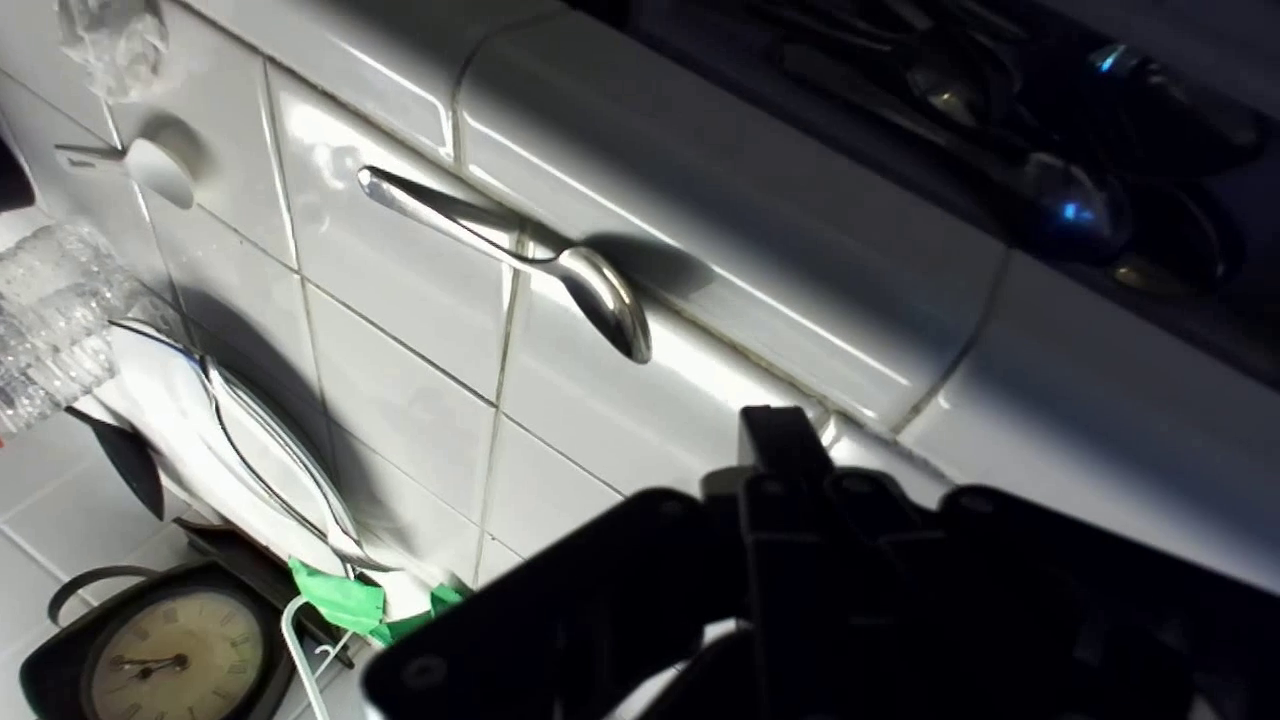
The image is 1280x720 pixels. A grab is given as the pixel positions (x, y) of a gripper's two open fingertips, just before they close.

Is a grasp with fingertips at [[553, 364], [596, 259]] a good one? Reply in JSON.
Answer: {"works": false, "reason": "slips"}

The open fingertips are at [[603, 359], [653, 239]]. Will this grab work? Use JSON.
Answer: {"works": true}

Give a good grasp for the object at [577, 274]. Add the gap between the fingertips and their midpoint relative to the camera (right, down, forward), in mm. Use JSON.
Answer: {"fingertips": [[588, 348], [638, 229]], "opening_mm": 57, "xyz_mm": [-10, -22, 227]}

